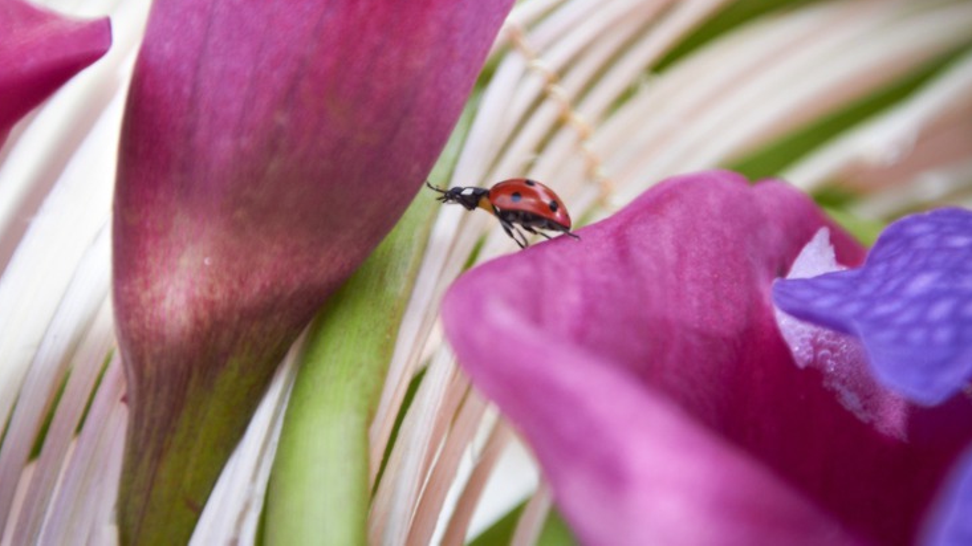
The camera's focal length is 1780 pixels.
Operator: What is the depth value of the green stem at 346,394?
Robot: Around 10.9cm
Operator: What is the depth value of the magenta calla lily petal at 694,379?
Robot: Around 9.2cm
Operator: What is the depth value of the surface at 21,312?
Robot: Around 11.6cm
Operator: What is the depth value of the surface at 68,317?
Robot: Around 11.5cm
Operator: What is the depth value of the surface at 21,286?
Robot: Around 11.8cm
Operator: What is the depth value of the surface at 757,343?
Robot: Around 9.6cm
